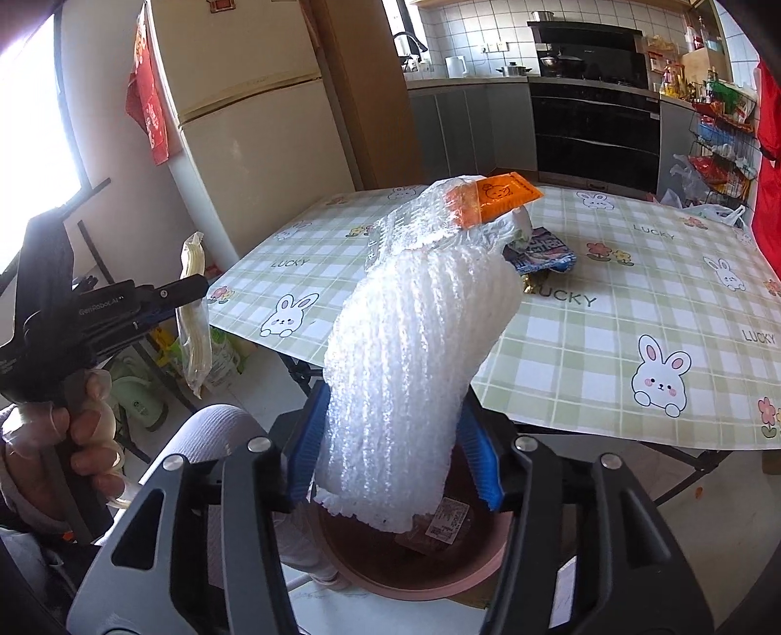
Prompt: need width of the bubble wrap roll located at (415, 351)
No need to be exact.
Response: It measures about 5 centimetres.

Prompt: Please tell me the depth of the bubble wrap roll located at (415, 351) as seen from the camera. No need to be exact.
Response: Depth: 10 centimetres.

